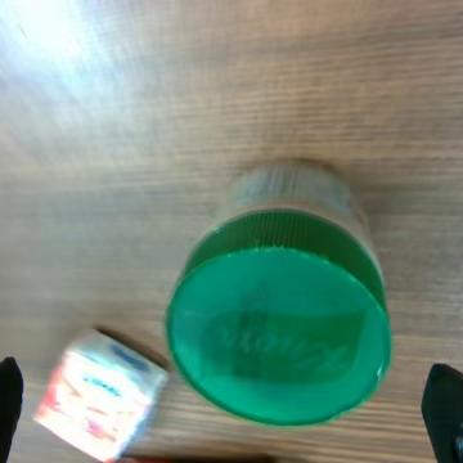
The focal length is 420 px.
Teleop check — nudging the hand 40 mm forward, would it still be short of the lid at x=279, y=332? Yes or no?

no

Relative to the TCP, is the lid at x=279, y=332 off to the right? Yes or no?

yes

